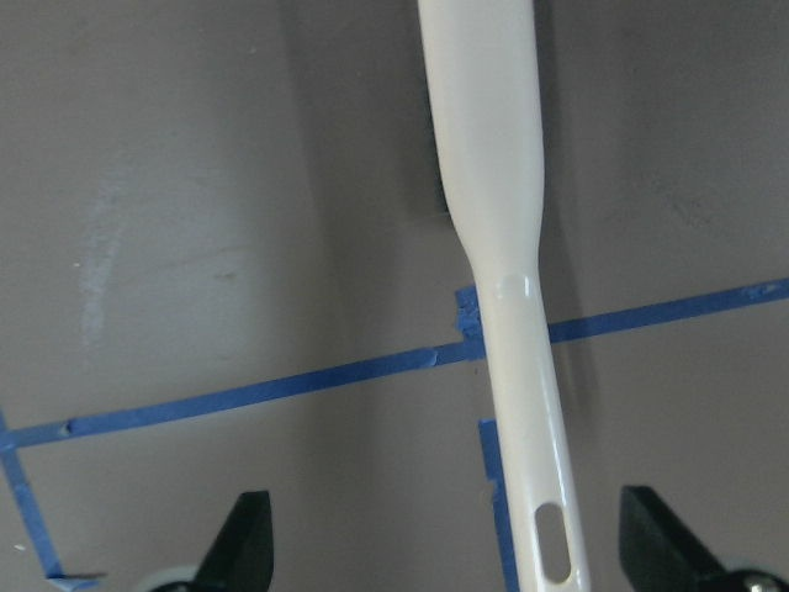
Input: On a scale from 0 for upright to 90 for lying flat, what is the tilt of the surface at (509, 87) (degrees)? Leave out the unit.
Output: 80
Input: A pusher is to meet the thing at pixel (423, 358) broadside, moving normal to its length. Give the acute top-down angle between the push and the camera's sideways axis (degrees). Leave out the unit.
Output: 77
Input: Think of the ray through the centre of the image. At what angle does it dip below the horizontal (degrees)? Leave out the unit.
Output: 77
